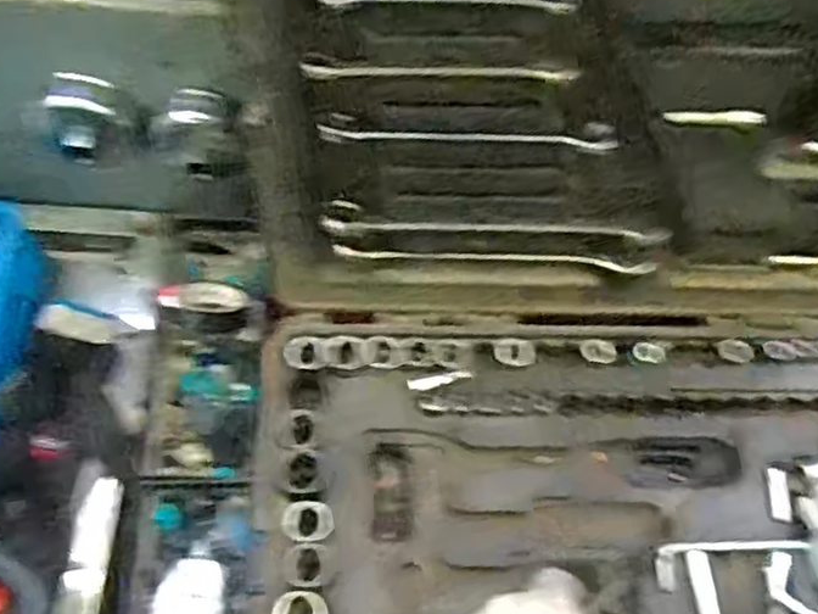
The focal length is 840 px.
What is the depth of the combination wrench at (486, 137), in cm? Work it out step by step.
Opposite edges: (320, 137), (619, 143)
Real size across the view ≈ 18.5 cm
Size in pixels = √((619 − 320)² + (143 − 137)²) = 299 px
Depth = focal length × real size ÷ size in pixels = 840 × 18.5 ÷ 299 = 52.0 cm
